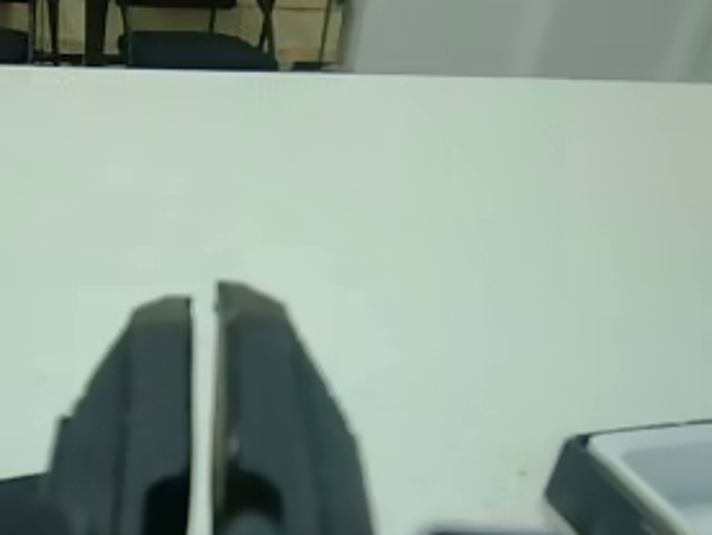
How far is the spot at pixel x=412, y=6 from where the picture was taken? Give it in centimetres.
267.9 centimetres from the camera.
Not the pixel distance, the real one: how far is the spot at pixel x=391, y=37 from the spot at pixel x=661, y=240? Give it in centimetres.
Straight line: 239.7 centimetres.
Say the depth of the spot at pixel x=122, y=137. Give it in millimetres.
About 459 millimetres from the camera.
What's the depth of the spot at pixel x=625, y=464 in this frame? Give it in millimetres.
203 millimetres.
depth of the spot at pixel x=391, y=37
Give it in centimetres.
270.5 centimetres from the camera.
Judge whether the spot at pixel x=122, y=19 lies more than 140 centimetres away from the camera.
yes
